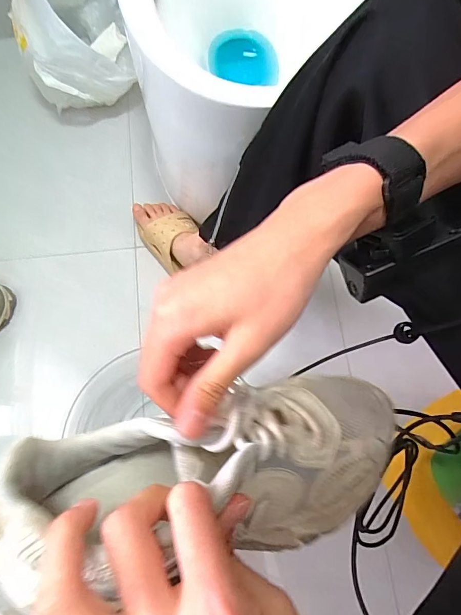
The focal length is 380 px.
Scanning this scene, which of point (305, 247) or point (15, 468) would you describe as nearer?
point (15, 468)

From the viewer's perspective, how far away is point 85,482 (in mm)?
241

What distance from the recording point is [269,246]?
8.51 inches

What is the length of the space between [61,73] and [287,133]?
0.656 metres

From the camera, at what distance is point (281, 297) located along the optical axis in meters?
0.208

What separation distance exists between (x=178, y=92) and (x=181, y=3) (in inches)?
12.77

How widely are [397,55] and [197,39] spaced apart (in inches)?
21.49

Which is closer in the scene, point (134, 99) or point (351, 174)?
point (351, 174)

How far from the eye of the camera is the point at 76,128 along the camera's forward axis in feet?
3.057

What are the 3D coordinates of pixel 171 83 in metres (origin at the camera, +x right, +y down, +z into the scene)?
(-0.073, -0.266, 0.478)

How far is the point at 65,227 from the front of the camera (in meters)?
0.923

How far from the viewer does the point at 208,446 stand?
21.7 cm

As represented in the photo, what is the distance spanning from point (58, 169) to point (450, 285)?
89.1 cm

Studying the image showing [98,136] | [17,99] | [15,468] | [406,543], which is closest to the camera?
[15,468]

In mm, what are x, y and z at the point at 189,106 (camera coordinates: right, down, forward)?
(-52, -246, 489)

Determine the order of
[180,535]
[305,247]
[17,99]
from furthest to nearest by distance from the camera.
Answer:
[17,99] → [305,247] → [180,535]

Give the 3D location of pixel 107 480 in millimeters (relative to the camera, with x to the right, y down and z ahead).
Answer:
(-84, 118, 246)

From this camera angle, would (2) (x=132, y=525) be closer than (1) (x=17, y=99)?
Yes

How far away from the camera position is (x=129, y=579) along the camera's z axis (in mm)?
132

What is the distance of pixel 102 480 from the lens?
24.5 centimetres

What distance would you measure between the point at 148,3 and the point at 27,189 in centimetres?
58.2

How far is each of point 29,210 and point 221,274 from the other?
2.828 feet

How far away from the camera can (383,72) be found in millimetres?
335
